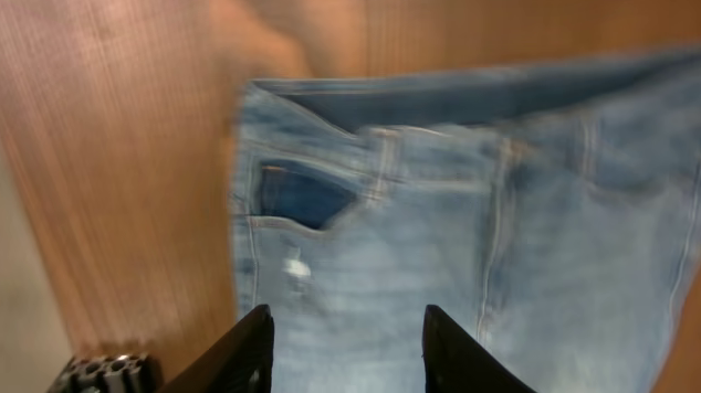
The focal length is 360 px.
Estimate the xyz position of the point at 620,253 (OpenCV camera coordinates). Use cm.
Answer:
(25.9, 5.4, 33.9)

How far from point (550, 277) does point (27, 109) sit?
0.44m

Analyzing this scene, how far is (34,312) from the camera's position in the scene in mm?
288

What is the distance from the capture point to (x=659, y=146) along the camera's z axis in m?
0.30

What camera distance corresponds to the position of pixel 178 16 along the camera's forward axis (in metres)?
0.23

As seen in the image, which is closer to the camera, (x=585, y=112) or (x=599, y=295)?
(x=585, y=112)

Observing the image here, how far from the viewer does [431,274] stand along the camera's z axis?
0.32m

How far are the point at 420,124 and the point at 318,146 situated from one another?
0.08m

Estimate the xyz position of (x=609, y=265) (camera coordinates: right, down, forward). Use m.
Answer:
(0.251, 0.067, 0.343)

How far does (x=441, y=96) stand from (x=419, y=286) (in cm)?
16.5

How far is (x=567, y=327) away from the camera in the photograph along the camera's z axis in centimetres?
36.4

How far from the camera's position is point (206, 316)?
1.006 ft

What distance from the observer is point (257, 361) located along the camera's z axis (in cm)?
8.1

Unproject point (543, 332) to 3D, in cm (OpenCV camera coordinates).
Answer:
(19.6, 13.9, 36.2)

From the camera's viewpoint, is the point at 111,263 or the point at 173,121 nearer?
the point at 173,121

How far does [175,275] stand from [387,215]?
17.9 cm

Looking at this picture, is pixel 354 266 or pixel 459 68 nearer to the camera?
pixel 459 68

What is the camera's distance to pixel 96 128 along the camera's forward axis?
0.801 ft

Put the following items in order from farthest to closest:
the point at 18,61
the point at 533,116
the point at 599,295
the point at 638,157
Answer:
1. the point at 599,295
2. the point at 638,157
3. the point at 533,116
4. the point at 18,61

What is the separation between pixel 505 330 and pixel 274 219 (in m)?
0.25

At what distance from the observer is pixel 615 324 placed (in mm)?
371

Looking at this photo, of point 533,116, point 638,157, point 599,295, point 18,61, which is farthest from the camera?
point 599,295

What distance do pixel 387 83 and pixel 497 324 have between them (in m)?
0.26
